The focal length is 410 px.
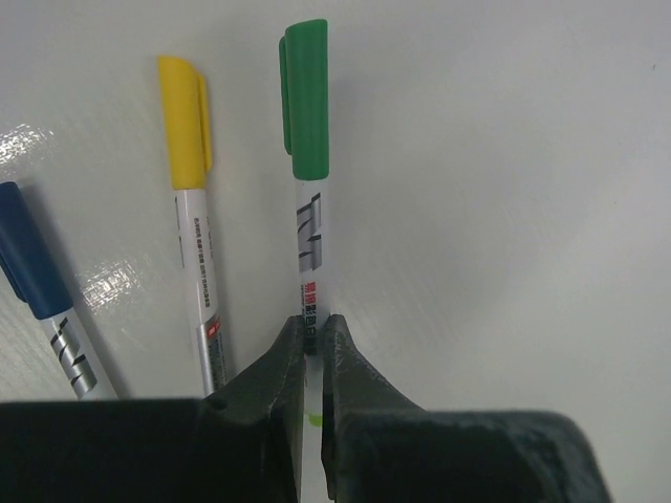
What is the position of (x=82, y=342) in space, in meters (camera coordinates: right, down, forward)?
(-0.084, 0.028, 0.130)

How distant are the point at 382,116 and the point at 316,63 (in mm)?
59

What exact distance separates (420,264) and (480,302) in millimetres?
37

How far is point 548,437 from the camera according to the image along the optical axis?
34mm

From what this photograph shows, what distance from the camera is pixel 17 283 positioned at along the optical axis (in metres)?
0.123

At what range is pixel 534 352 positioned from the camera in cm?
20.0

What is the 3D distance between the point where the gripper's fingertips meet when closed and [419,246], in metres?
0.056

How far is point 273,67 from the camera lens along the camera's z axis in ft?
0.475

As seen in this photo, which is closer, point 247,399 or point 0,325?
point 247,399

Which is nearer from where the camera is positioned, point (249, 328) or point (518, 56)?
point (249, 328)

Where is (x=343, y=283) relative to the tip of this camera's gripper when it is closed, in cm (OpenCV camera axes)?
(0.9, -1.4, 1.5)

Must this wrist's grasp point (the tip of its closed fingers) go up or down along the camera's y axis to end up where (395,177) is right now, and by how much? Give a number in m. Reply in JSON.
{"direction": "up", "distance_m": 0.056}

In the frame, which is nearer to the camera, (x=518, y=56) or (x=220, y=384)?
(x=220, y=384)

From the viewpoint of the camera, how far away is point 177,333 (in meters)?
0.146

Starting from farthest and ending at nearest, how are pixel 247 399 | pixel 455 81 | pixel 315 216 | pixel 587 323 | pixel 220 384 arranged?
pixel 587 323 → pixel 455 81 → pixel 220 384 → pixel 315 216 → pixel 247 399

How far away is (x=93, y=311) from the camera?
0.136 meters

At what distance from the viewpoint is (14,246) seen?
0.394ft

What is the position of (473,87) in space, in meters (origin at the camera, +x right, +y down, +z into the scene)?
(0.056, -0.071, 0.171)

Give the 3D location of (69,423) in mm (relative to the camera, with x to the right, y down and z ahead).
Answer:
(-22, 14, 33)

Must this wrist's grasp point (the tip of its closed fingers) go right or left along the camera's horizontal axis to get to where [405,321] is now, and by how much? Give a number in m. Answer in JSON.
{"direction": "right", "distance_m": 0.036}

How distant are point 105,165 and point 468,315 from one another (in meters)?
0.155

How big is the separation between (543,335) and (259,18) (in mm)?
187

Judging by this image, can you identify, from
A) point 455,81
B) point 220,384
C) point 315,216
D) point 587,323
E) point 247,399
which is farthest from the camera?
point 587,323

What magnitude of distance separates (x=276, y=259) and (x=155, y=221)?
0.144 ft

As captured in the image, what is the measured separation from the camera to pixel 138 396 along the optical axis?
144 mm

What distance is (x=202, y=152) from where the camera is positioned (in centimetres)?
13.8

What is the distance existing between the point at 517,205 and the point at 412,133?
62mm
